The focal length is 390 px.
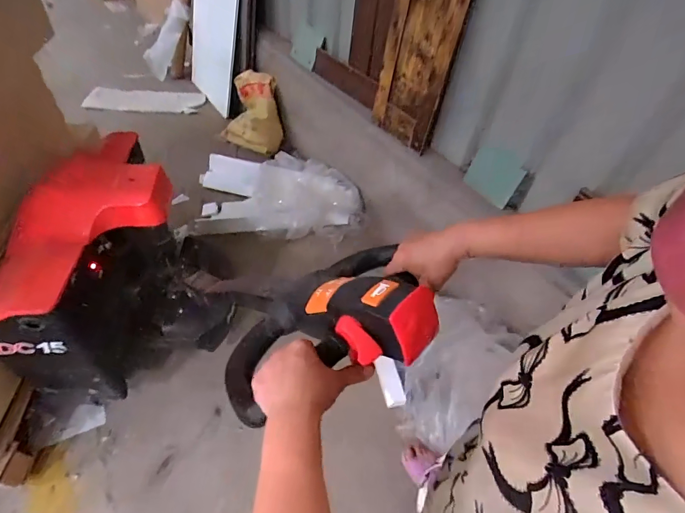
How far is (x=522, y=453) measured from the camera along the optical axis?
0.221 metres

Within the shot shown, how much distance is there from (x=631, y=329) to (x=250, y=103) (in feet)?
7.690

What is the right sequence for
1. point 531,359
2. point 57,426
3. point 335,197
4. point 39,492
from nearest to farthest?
1. point 531,359
2. point 39,492
3. point 57,426
4. point 335,197

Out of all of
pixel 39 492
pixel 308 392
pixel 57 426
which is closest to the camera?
pixel 308 392

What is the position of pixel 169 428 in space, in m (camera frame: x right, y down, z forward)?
(-0.562, 0.555, 1.238)

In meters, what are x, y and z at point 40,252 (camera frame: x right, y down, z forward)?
(-0.746, -0.011, 0.929)

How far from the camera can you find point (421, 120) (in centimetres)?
143.2

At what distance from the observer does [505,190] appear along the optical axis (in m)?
1.328

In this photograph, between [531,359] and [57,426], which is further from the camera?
[57,426]

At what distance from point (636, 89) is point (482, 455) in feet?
3.834

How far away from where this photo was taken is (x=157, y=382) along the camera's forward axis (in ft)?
4.345

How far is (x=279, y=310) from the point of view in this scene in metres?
0.595

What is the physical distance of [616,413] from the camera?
18.0 centimetres

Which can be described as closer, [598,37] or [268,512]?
[268,512]

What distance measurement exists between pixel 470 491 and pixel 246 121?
6.702ft

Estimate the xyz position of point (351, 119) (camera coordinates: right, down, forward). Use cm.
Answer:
(2.9, -52.6, 149.9)

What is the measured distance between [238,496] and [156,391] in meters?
0.464

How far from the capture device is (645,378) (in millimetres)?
184

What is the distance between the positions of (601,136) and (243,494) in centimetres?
142.3

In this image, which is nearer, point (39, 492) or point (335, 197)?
point (39, 492)

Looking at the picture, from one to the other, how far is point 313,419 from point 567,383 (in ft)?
0.706

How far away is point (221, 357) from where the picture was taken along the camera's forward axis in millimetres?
1416

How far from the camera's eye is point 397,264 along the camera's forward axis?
1.670ft
